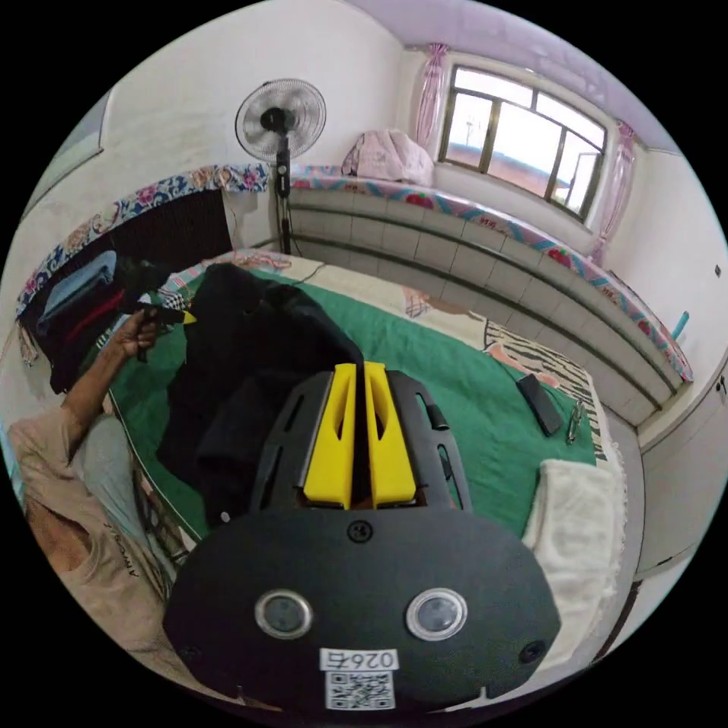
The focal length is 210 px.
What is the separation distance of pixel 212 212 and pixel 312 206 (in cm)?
57.7

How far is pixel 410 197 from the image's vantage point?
2.679 ft

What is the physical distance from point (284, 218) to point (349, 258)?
43.9cm

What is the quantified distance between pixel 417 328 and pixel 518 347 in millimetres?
349

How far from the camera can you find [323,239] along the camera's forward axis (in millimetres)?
1166

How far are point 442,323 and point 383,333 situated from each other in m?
0.203

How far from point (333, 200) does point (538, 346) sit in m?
1.205

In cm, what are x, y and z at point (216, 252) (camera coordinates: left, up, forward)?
(75.7, 57.4, 85.3)

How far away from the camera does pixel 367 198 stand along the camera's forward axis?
2.969ft

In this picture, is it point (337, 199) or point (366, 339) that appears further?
point (337, 199)

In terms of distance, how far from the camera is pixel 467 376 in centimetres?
45.5

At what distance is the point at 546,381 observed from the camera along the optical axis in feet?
1.581

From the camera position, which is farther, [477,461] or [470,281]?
[470,281]

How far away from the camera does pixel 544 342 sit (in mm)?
916

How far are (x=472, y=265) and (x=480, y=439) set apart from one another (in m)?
0.884

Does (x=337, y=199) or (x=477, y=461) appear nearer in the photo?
(x=477, y=461)

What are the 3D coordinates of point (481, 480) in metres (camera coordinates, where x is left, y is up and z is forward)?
(-0.210, -0.206, 0.311)

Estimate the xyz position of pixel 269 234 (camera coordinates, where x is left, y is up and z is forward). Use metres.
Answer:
(0.636, 0.865, 1.197)

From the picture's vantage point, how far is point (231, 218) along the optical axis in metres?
0.889

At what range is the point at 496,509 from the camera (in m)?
0.275

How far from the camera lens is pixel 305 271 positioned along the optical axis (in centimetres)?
73.4

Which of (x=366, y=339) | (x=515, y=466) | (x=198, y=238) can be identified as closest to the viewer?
(x=515, y=466)

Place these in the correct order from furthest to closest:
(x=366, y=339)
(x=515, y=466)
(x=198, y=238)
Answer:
1. (x=198, y=238)
2. (x=366, y=339)
3. (x=515, y=466)
